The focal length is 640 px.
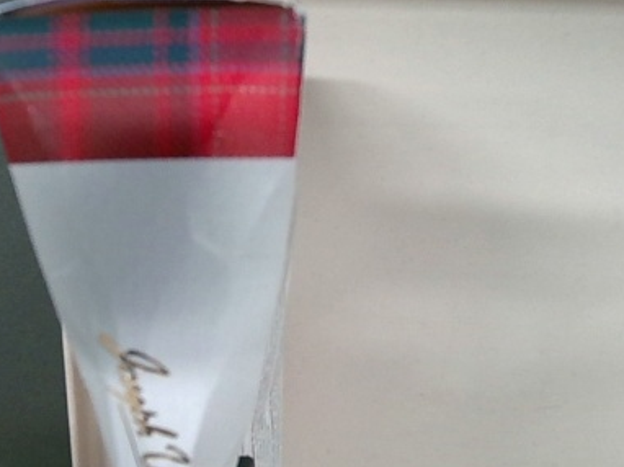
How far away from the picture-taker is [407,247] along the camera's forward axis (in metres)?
0.25

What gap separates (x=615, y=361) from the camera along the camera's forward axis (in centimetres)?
26.9

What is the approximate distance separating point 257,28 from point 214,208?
0.02 m

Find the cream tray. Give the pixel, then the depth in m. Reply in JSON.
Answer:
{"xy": [512, 291], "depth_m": 0.256}

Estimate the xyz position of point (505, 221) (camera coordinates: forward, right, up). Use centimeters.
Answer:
(25.1, 7.3, 0.4)

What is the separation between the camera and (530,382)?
0.26m

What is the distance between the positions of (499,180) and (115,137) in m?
0.20

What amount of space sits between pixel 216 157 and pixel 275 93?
0.01m

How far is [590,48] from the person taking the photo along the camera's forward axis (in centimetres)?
24.5

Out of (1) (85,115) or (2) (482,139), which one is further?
(2) (482,139)

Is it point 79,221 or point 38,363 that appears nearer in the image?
point 79,221

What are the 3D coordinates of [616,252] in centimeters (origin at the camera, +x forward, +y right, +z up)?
(26.0, 11.9, -0.8)

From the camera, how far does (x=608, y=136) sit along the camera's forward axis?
0.825 feet

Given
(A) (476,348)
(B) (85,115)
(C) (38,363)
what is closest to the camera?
(B) (85,115)

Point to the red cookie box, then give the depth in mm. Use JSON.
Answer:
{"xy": [160, 258], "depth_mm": 80}

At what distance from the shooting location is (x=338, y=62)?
0.757ft

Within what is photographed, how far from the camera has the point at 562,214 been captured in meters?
0.25

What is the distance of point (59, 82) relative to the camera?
0.247 feet

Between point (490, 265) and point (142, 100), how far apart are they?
20.0 cm
